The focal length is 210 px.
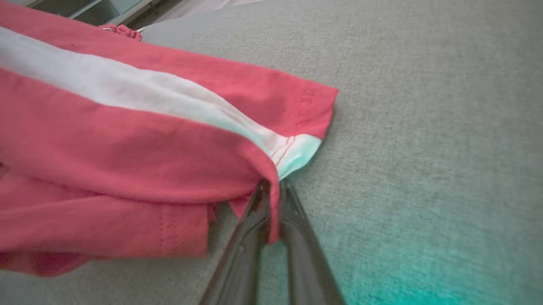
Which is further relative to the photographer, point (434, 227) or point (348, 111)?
point (348, 111)

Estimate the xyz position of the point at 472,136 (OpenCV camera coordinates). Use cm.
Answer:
(8.7, -1.4, 8.7)

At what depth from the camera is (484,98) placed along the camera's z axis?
95mm

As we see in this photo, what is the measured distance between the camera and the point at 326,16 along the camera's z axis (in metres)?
0.185

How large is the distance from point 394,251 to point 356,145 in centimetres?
5.0

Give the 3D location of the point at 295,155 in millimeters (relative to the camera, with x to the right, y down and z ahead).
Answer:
(11, -7, 104)

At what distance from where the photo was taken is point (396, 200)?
0.275ft

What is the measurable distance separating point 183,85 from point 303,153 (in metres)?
0.074

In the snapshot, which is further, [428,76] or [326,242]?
[428,76]

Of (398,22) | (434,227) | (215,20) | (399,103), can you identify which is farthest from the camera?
(215,20)

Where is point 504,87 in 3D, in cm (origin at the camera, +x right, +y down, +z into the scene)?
(11.2, -4.0, 9.5)

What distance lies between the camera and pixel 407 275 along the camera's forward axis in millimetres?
71

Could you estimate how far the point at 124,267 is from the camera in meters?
0.112

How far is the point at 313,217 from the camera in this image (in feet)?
0.298

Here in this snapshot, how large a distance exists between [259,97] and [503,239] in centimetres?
12.0

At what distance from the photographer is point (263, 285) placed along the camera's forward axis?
3.31 inches

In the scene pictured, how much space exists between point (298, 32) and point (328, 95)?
0.102 metres

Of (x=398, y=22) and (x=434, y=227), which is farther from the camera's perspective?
(x=398, y=22)

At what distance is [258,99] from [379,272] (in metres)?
0.100

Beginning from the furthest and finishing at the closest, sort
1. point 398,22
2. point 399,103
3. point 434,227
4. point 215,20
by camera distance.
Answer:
1. point 215,20
2. point 398,22
3. point 399,103
4. point 434,227

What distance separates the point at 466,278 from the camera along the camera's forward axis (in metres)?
0.066

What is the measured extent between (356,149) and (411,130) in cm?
2.6

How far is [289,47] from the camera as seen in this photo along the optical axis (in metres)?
0.168
